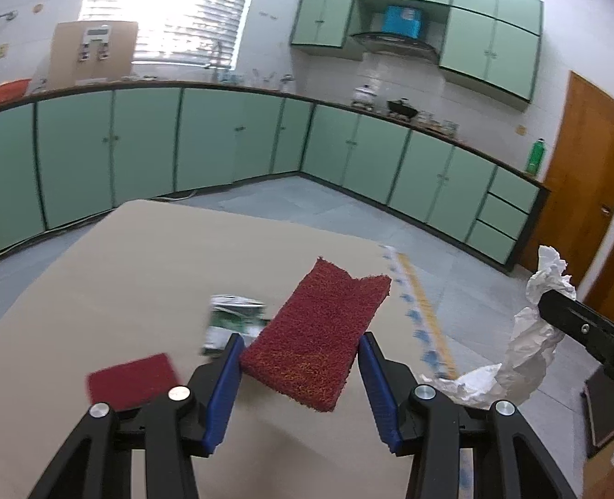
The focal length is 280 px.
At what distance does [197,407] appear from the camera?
69 millimetres

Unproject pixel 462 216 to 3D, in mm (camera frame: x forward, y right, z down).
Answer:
(1910, 1186, -263)

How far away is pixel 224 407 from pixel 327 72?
10.695 ft

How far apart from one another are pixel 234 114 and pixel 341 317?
1.933 meters

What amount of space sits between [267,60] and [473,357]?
9.302 feet

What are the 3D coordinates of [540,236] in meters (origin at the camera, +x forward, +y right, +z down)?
(1.909, 2.123, -0.154)

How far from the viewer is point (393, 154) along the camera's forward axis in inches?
82.12

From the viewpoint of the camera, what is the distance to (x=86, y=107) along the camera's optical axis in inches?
36.27

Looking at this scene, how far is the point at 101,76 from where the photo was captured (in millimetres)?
1018

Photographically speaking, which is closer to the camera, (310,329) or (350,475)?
(310,329)

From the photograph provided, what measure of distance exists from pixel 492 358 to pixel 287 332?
4.248ft

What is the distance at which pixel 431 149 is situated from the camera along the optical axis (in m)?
1.898

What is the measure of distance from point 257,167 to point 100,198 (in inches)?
49.21

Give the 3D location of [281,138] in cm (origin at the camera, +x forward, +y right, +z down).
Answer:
(223.2, -21.2, -93.7)

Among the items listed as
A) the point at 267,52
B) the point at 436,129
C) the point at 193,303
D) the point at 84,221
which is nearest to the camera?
the point at 193,303

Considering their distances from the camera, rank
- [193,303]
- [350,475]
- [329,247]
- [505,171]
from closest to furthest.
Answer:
[350,475]
[193,303]
[329,247]
[505,171]

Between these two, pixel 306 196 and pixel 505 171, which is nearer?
pixel 505 171

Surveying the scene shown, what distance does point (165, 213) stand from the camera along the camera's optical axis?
458 millimetres

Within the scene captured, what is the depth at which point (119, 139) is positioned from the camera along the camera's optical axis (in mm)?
1172

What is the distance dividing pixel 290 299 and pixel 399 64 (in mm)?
2907

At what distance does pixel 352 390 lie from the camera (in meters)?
0.240

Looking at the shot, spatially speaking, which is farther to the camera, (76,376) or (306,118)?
(306,118)

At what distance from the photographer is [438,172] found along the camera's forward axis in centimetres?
192.5
